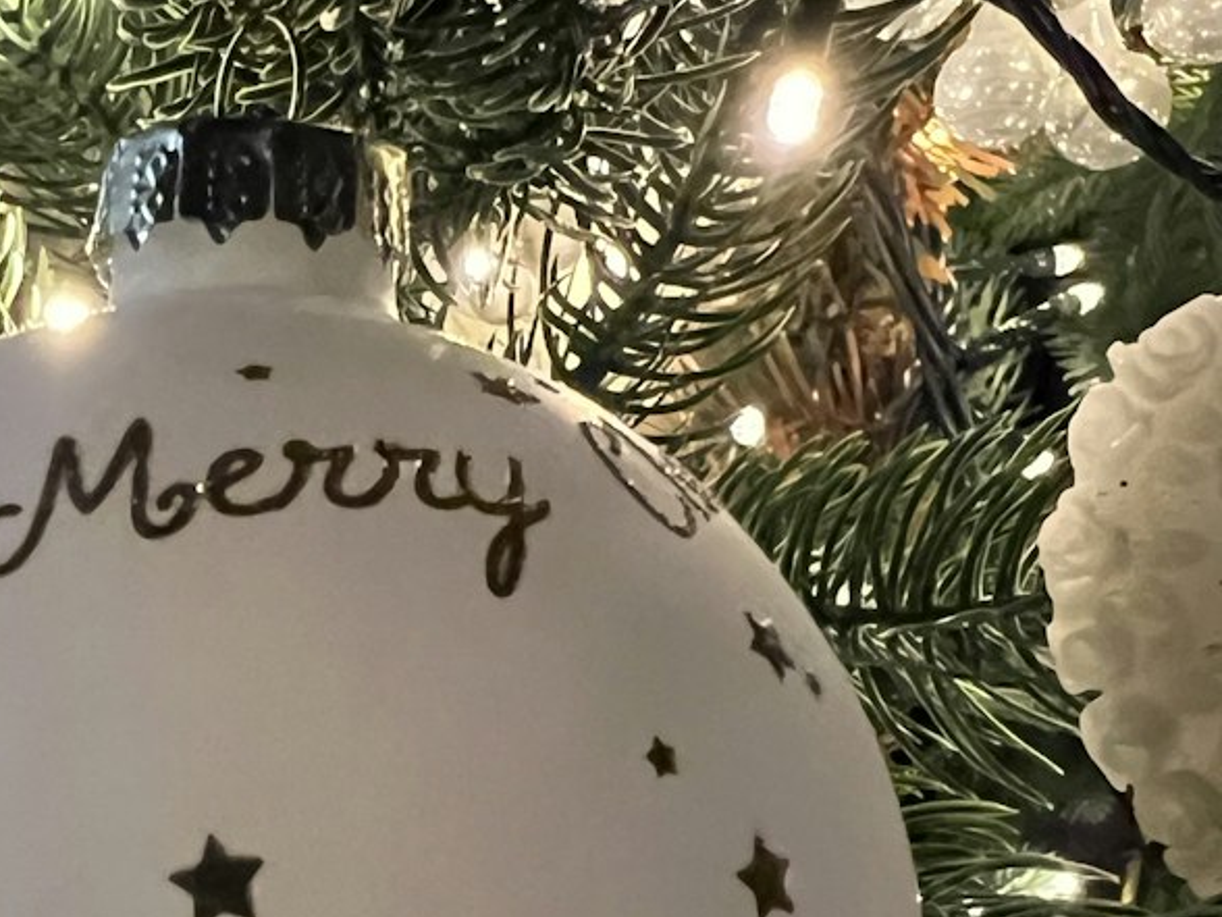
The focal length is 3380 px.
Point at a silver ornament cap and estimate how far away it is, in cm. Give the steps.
Pixel: (256, 181)
Opposite edges: (104, 177), (406, 186)
Span in pixels = sqrt((406 - 104)**2 + (186 - 177)**2) = 302 px
Physical span ~ 1.8 cm
Distance = focal length * physical span / span in pixels = 3380 * 1.8 / 302 = 20.1 cm
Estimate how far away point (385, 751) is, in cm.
17.6
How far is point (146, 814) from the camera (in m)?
0.175
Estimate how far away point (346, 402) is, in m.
0.186
